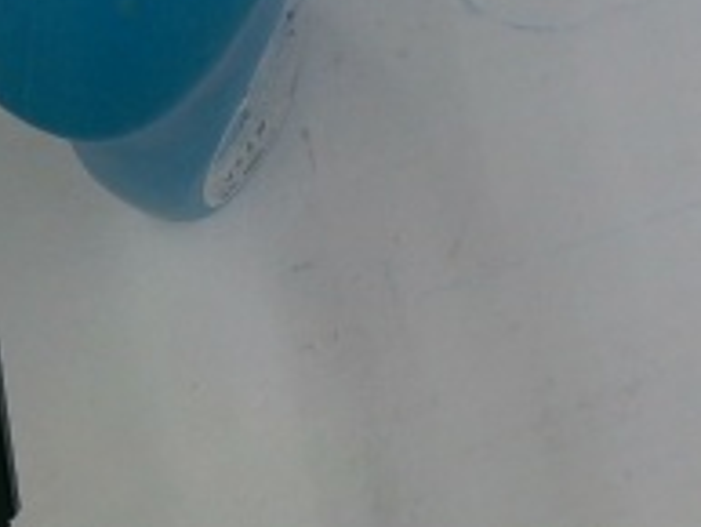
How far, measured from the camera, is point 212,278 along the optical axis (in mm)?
268

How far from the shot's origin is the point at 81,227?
0.863 ft

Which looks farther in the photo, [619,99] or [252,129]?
[619,99]

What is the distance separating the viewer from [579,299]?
0.926ft

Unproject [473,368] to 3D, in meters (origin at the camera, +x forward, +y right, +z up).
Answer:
(0.277, 0.042, -0.037)

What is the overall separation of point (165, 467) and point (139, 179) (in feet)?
0.381

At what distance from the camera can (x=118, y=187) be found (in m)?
0.216

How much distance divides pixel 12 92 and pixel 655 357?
0.776 ft

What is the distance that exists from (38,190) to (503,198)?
0.159 meters

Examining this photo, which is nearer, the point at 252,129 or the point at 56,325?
the point at 252,129

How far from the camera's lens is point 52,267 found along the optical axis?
26.1 centimetres

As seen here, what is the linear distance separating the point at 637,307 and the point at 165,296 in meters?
0.164

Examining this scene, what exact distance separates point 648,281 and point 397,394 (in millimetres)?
96

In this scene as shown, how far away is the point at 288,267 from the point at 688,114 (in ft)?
0.489

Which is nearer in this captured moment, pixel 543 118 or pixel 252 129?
pixel 252 129

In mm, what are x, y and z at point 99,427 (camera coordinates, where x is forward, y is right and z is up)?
(261, -86, -56)

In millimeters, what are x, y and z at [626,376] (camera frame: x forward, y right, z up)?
(283, 96, -40)

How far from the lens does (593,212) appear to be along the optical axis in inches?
11.18

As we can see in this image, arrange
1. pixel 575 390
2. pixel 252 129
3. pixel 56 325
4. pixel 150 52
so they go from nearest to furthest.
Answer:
pixel 150 52 < pixel 252 129 < pixel 56 325 < pixel 575 390

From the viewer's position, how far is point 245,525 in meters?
0.266

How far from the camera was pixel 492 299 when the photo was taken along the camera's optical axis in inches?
10.97

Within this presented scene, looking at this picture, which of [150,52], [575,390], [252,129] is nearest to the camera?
[150,52]

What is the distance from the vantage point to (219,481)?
265mm
